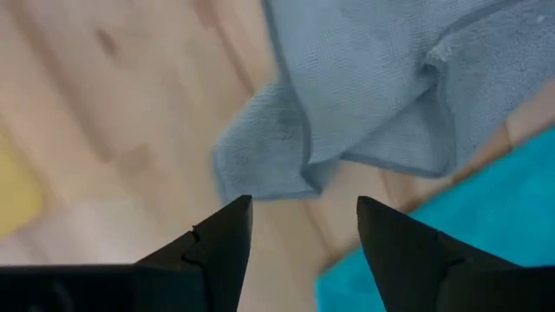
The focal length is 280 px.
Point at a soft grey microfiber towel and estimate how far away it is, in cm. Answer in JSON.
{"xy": [409, 73], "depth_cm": 15.8}
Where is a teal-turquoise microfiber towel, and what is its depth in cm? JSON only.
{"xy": [494, 211], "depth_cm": 18.6}
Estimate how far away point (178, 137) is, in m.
0.190
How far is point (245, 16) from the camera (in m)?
0.168
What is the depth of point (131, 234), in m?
0.212
